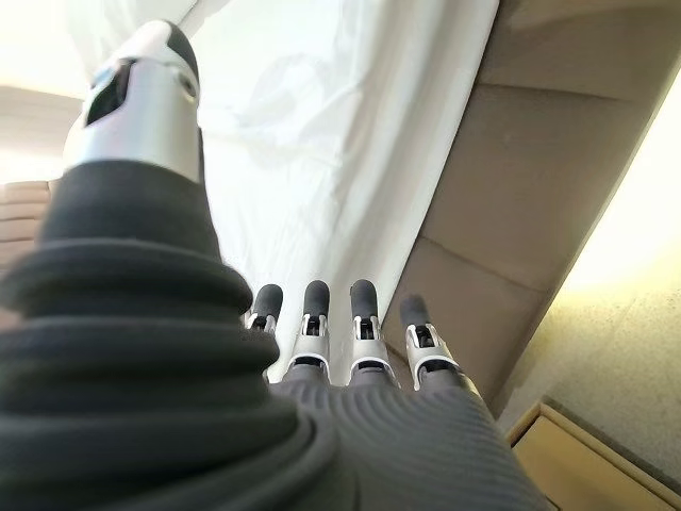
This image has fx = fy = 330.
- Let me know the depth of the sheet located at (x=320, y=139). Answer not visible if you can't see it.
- approx. 0.416 metres
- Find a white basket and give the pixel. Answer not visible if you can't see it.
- not visible
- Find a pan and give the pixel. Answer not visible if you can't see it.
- not visible
